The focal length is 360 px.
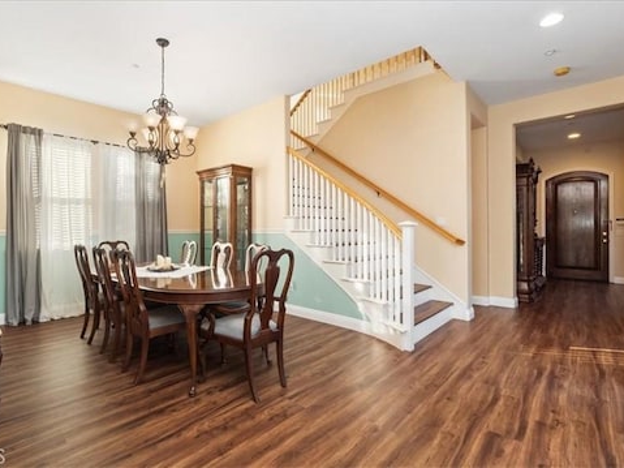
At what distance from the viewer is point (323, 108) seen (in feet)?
20.1

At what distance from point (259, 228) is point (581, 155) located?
23.0ft

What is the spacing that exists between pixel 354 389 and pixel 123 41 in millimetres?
3612

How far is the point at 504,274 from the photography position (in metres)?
5.39

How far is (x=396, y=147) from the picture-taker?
5.27 meters

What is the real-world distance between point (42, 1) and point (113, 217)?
283 cm

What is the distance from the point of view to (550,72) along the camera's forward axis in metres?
4.33

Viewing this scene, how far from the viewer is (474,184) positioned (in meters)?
5.61

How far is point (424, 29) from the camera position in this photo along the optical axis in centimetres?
328

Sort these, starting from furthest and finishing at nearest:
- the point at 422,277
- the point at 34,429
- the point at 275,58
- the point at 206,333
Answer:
the point at 422,277, the point at 275,58, the point at 206,333, the point at 34,429

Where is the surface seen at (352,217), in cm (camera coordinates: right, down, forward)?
(44, -19, 416)

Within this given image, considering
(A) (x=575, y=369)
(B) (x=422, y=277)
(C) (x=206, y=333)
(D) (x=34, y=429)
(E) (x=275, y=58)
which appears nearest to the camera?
(D) (x=34, y=429)

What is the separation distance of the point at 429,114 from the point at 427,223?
1.44 meters

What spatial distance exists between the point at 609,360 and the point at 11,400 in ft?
15.1

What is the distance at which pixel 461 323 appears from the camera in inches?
174

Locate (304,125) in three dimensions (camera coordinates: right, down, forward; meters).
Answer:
(-0.16, -1.85, 6.17)

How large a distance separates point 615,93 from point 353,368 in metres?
4.53

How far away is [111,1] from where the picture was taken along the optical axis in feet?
8.72

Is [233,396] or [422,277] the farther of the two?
[422,277]

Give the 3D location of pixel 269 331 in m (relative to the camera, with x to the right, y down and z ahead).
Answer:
(-0.32, 0.70, 2.57)

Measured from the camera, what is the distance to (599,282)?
7819mm

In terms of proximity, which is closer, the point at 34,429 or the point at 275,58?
the point at 34,429
